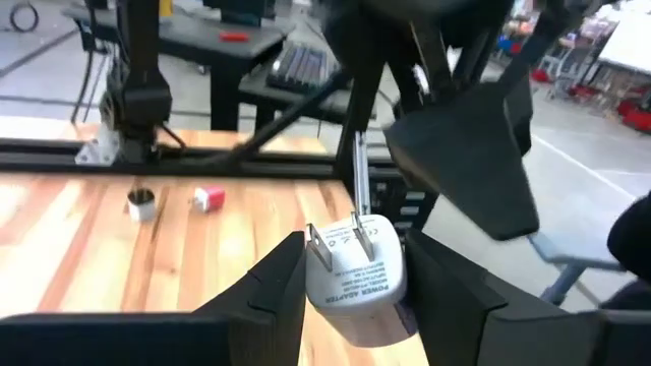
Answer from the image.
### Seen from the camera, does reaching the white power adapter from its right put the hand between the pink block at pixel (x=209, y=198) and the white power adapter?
no

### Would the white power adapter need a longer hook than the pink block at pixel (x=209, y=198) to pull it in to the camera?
no

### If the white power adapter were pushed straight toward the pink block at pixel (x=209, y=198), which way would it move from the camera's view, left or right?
left

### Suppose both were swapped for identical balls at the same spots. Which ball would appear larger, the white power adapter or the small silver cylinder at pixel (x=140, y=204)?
the white power adapter

